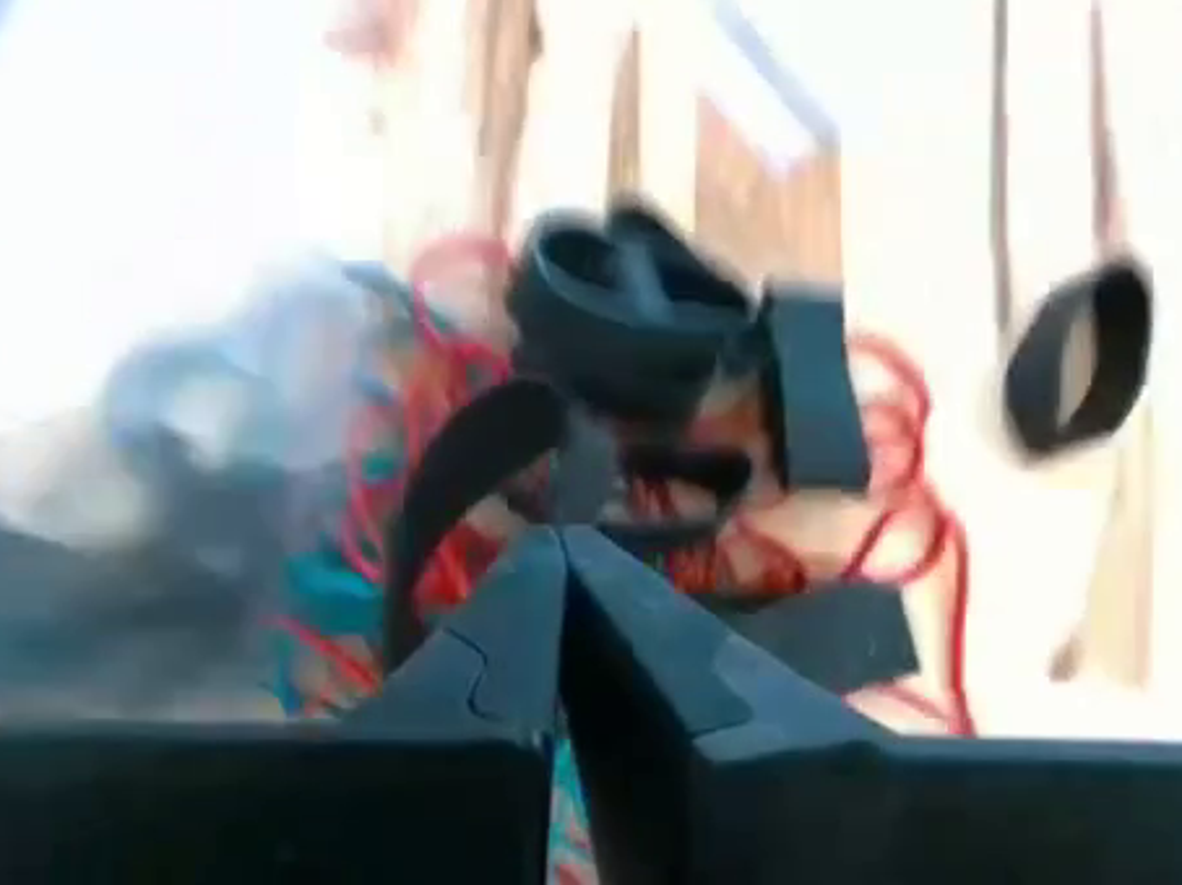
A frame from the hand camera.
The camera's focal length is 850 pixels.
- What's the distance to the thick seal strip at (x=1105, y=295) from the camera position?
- 0.234m
